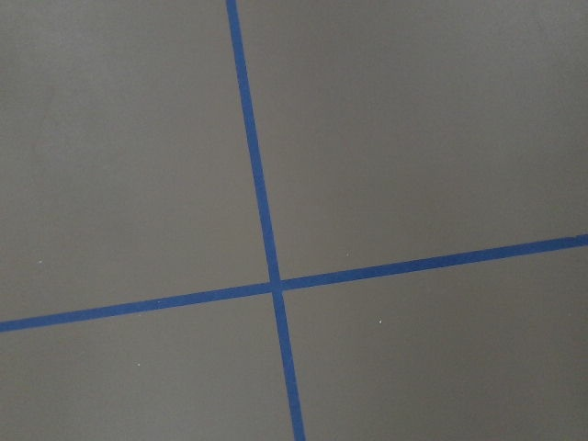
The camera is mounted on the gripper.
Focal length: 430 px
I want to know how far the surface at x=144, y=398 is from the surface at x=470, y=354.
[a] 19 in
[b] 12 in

b

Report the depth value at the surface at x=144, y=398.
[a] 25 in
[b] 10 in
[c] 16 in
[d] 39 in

c

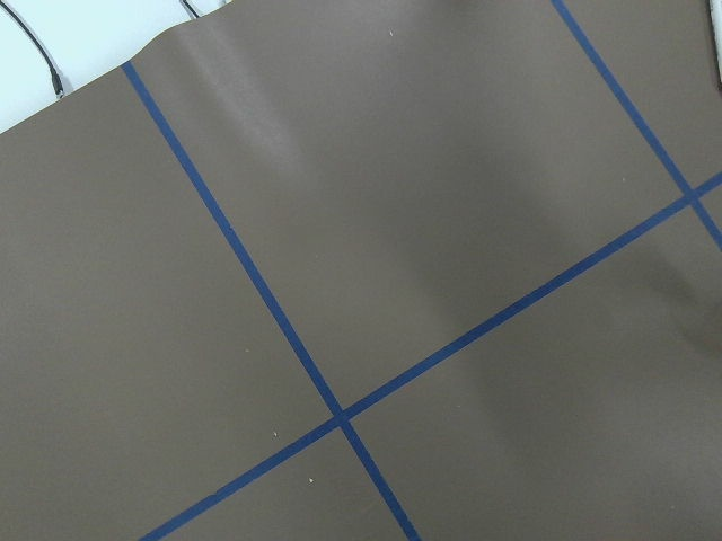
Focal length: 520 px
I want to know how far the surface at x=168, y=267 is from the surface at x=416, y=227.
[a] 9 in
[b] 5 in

a

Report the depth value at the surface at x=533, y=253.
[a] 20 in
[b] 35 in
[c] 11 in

a

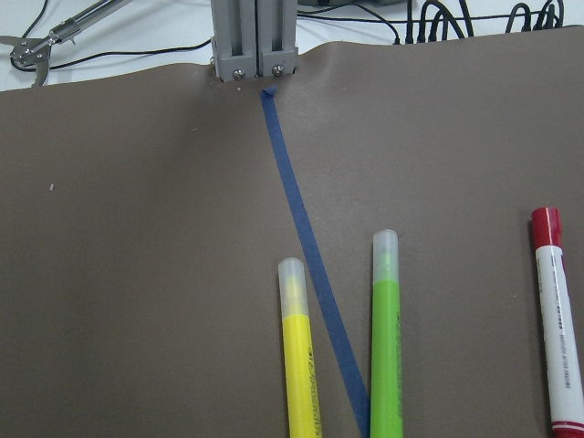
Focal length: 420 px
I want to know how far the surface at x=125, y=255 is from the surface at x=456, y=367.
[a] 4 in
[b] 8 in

b

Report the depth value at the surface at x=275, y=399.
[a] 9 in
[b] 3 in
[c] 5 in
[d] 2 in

a

